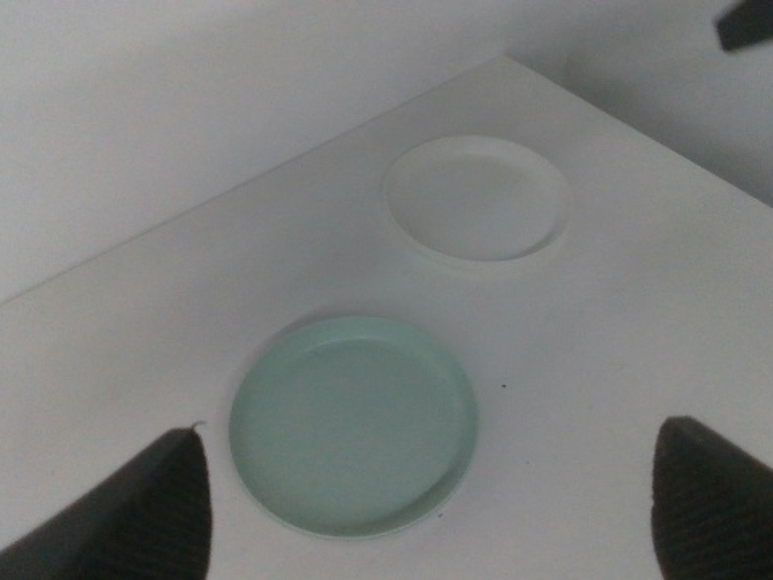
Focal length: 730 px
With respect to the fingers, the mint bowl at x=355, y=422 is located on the left.
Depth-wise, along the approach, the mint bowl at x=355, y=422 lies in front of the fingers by 38 centimetres.
